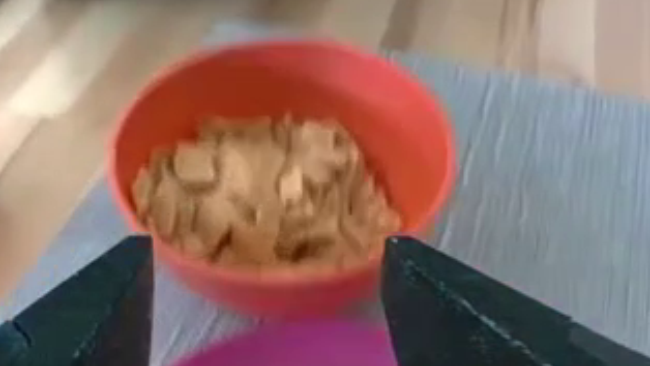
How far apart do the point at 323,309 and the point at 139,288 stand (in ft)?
0.64

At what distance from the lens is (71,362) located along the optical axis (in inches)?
2.48

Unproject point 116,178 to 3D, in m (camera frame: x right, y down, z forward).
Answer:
(-0.089, -0.002, 0.278)

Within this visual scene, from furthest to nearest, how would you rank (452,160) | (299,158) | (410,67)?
(410,67) > (299,158) > (452,160)

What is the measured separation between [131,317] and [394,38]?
409 mm

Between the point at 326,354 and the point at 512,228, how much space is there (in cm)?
12.9

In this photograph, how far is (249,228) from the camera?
0.30 m

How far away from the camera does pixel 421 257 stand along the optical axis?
101 mm

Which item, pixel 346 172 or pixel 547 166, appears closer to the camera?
pixel 346 172

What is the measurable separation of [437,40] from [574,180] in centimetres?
13.9

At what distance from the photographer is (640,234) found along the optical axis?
361 mm

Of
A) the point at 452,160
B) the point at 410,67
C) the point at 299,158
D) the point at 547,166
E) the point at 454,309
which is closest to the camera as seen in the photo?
the point at 454,309

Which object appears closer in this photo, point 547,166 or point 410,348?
point 410,348

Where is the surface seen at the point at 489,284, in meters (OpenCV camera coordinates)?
(0.020, 0.013, 0.092)

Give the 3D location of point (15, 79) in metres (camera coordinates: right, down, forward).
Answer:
(-0.215, -0.072, 0.435)

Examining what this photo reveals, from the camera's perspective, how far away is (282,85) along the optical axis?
0.36m

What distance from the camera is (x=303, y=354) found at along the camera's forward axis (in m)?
0.28

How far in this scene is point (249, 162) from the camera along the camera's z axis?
1.072 ft

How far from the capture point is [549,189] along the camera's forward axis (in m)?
0.38

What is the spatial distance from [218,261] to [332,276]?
7.1cm

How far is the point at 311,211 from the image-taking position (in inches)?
12.27

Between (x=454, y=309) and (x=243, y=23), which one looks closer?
(x=454, y=309)

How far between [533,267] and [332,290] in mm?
127
